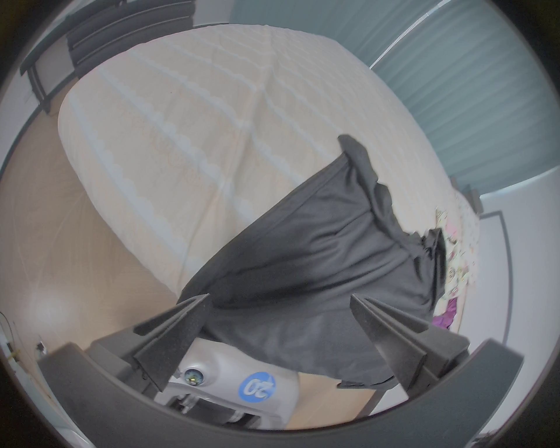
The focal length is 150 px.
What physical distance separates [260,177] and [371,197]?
174 mm

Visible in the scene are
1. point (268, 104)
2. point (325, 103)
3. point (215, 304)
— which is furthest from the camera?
point (325, 103)

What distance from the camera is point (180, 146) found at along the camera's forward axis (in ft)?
0.447

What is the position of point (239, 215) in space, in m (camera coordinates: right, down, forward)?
(-0.040, -0.009, 0.149)

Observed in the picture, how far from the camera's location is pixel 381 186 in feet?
0.748

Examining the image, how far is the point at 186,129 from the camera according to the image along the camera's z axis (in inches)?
5.54

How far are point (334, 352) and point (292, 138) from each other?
0.305m

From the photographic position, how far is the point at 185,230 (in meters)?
0.128

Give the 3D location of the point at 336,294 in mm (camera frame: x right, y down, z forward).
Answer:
(72, 90, 174)

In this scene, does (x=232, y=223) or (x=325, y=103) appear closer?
(x=232, y=223)

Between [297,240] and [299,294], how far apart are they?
6.0 cm

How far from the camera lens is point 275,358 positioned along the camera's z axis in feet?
0.452

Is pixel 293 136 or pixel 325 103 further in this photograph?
pixel 325 103

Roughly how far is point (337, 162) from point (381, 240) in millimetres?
146

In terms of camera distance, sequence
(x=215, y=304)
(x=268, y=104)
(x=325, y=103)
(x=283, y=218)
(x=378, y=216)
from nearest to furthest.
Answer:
(x=215, y=304) → (x=283, y=218) → (x=268, y=104) → (x=378, y=216) → (x=325, y=103)

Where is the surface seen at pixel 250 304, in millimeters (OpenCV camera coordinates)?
(-28, 80, 139)

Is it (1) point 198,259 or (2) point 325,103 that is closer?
(1) point 198,259

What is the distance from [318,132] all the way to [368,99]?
1.213 ft

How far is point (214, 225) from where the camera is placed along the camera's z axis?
13.8 cm

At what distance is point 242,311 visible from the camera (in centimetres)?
13.5

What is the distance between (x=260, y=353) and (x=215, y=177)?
196 mm

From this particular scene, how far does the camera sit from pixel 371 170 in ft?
0.751

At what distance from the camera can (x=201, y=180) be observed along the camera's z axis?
0.458 feet
